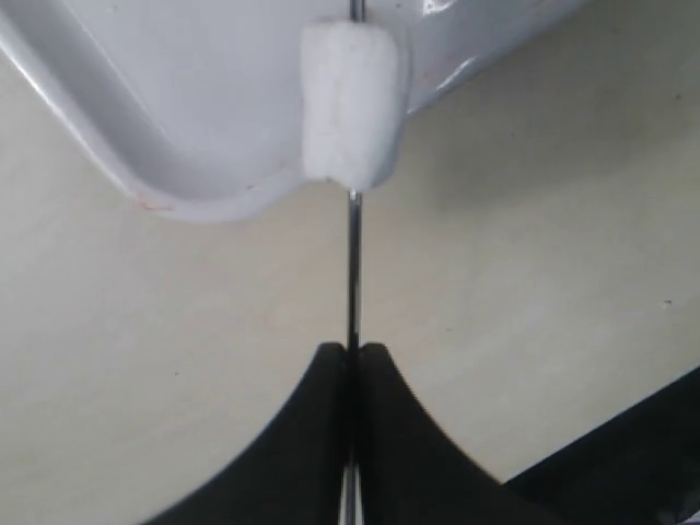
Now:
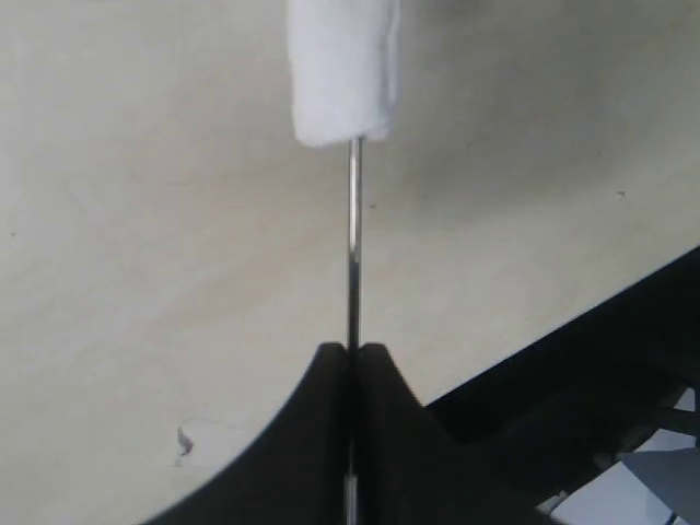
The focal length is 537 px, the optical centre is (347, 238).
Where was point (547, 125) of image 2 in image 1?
[600, 254]
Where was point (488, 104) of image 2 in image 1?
[546, 244]
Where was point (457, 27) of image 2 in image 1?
[518, 191]
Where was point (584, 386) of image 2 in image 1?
[646, 453]
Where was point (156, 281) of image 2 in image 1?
[276, 401]
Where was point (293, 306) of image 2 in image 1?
hidden
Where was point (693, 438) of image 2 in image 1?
out of view
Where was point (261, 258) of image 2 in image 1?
hidden
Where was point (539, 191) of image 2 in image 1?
[595, 307]
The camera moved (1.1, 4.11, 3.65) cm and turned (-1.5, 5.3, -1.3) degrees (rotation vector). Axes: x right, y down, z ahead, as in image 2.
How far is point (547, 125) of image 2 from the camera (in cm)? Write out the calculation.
Same point in image 1: (600, 254)
Lens distortion: small
Corrected for the turn = (600, 254) rotated by (1.5, -5.3, 1.3) degrees = (541, 245)
Parallax in y = 245 - 125 = 120 px
Pixels from centre = 245 - 238 = 7 px
Depth = (focal length · move down - pixels from centre · move ahead) / parallax = (537 · 4.11 - 7 · 3.65) / 120 = (2207.07 - 25.55) / 120 = 2181.52 / 120 = 18.2 cm
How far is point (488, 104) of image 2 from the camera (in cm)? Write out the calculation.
Same point in image 1: (546, 244)
Lens distortion: small
Corrected for the turn = (546, 244) rotated by (1.5, -5.3, 1.3) degrees = (491, 234)
Parallax in y = 234 - 104 = 130 px
Pixels from centre = 234 - 238 = -4 px
Depth = (focal length · move down - pixels from centre · move ahead) / parallax = (537 · 4.11 - (-4) · 3.65) / 130 = (2207.07 - (-14.6)) / 130 = 2221.67 / 130 = 17.1 cm
